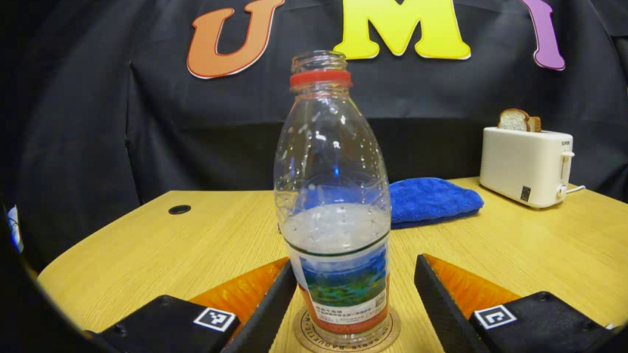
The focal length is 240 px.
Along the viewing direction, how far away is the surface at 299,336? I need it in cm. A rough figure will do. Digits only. 15
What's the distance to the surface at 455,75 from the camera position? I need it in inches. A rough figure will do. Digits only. 17
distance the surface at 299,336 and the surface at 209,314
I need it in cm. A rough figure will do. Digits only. 11
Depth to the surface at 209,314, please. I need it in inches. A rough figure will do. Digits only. 3
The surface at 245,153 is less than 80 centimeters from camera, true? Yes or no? Yes
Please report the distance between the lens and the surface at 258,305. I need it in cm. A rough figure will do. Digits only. 10
